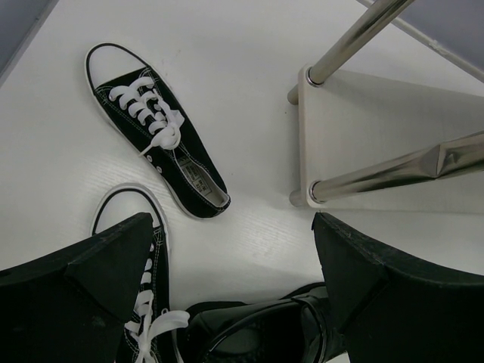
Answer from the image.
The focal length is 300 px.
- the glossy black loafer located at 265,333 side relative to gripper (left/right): right
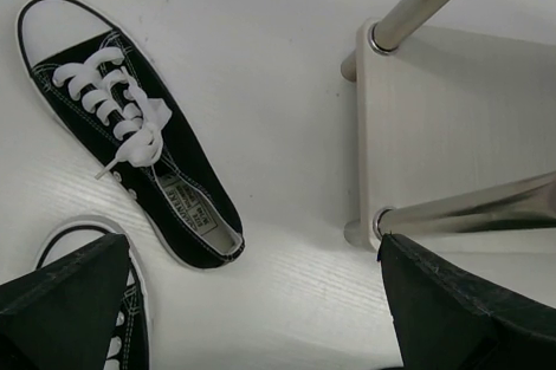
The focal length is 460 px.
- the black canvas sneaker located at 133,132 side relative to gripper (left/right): left
